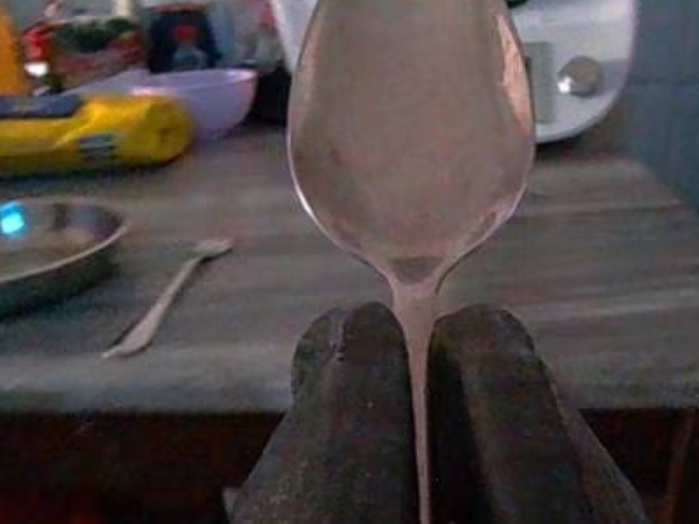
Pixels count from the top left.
**Work out how far the metal spoon at [410, 99] is from the camera's viewpoint. [m]**
0.120

**Work out how far the spot at pixel [393, 120] is from the camera's viewpoint. [m]**
0.120

**Work out how far the spot at pixel [333, 102] is from the camera's viewpoint. [m]**
0.123

